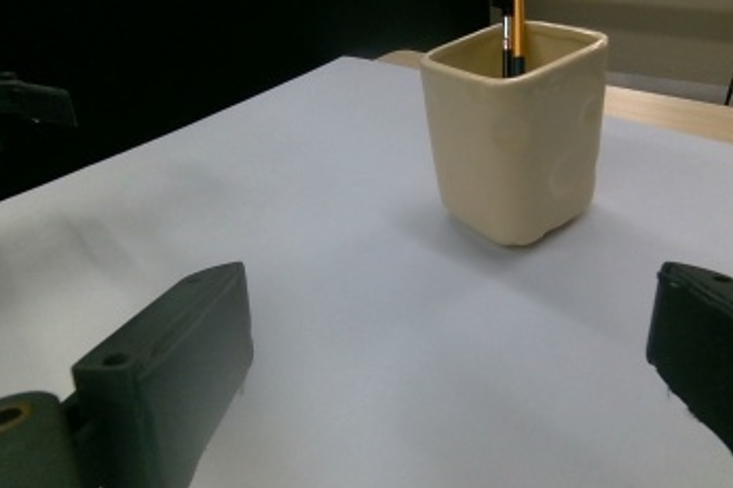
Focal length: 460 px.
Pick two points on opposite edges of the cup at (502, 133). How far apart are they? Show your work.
Physical size: about 9.7 cm
Edge pixels: (429, 133), (598, 133)
Size in pixels = 598 - 429 = 169 px
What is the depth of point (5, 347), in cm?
30.3
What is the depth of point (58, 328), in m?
0.309
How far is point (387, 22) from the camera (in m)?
1.067
